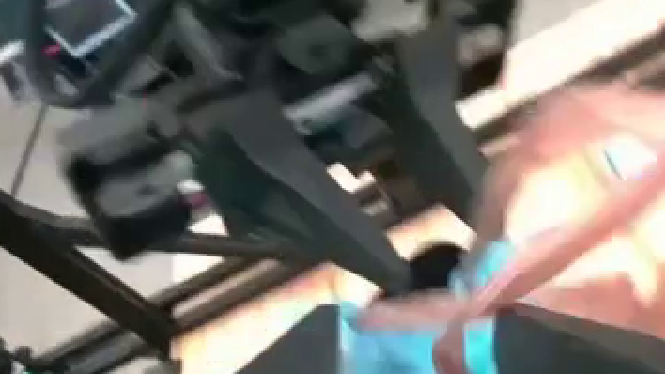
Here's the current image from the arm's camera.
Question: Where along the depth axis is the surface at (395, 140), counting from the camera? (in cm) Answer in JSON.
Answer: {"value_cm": 24.6}

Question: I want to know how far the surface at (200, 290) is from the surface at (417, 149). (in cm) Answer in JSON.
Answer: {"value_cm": 61.9}

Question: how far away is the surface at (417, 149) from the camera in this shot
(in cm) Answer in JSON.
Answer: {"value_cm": 22.7}

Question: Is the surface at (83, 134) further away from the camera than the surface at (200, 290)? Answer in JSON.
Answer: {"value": false}

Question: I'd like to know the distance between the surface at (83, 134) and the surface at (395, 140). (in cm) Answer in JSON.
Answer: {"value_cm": 11.6}

